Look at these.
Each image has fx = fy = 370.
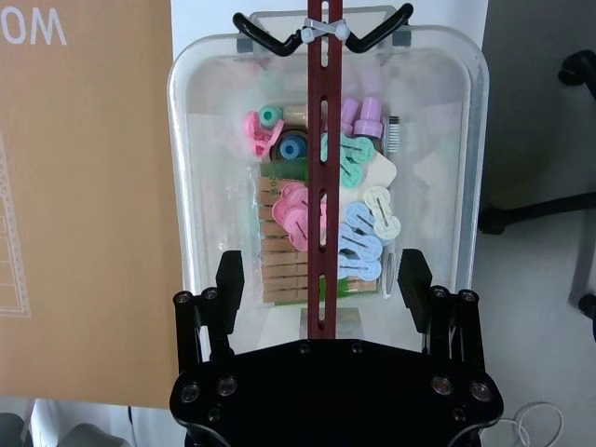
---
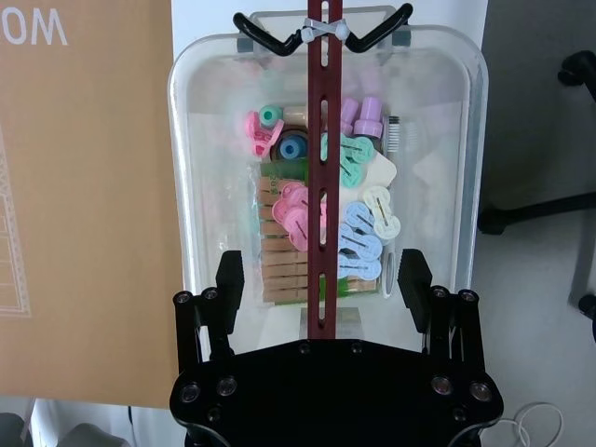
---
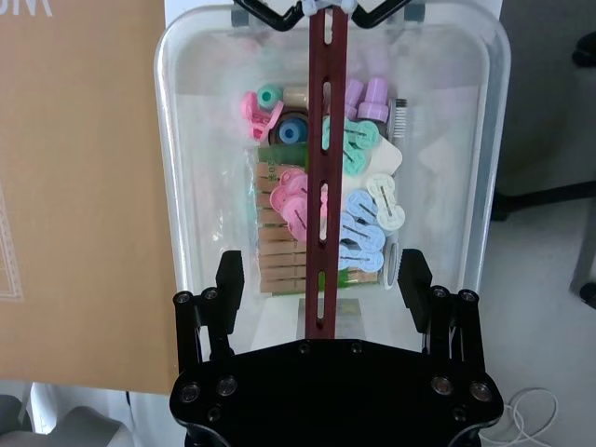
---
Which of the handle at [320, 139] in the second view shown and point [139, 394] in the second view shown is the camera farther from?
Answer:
Point [139, 394] in the second view shown.
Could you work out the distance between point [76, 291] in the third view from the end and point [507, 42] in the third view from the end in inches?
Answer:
40.6 inches.
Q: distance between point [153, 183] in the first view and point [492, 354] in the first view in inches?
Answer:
40.9 inches.
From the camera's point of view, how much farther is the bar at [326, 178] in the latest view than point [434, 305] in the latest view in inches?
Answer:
1.8 inches.
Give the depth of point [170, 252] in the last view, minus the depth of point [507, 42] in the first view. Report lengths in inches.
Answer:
-16.4 inches.
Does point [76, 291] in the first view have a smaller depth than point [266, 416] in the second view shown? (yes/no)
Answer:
No.
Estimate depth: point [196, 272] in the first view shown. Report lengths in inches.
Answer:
10.2 inches.
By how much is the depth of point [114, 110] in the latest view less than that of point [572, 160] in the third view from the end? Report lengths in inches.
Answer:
21.0 inches.
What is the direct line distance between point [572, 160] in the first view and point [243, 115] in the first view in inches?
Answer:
37.8 inches.
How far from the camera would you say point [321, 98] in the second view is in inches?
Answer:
7.8 inches.
